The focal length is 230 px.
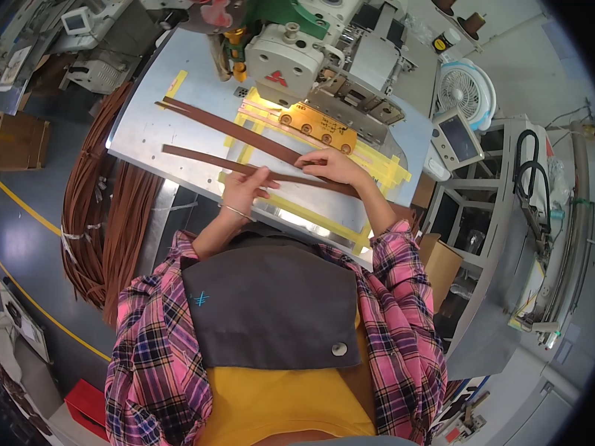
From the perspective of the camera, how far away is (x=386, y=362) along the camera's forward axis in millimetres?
193

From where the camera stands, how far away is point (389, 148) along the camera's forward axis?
0.544 m

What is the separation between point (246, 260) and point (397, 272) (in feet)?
0.851

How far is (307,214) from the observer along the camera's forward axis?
53.7 centimetres

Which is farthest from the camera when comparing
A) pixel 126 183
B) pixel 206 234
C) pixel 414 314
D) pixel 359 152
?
pixel 126 183

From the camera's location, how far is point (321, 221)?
54.0cm

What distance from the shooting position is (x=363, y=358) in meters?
0.199

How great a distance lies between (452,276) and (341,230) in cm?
85.6

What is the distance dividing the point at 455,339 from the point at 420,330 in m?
0.931

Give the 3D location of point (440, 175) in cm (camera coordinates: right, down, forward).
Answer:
(54.4, -17.7, 72.3)

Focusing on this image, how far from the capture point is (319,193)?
53.2 centimetres

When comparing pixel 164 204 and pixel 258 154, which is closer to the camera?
pixel 258 154

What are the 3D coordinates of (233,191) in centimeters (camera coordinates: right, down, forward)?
(-10.7, -5.3, 36.9)

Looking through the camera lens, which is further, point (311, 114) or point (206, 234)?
point (311, 114)

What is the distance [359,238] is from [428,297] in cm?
25.3

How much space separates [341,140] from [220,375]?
49.7 centimetres

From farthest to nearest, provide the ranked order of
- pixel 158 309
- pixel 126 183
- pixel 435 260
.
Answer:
pixel 435 260
pixel 126 183
pixel 158 309

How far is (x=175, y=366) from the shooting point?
0.533 ft

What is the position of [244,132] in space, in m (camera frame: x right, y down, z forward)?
(-0.117, -0.208, 0.482)

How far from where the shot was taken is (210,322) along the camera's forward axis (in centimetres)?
20.8

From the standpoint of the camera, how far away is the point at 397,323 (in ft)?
0.790

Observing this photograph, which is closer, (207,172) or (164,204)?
(207,172)

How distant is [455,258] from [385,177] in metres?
0.767
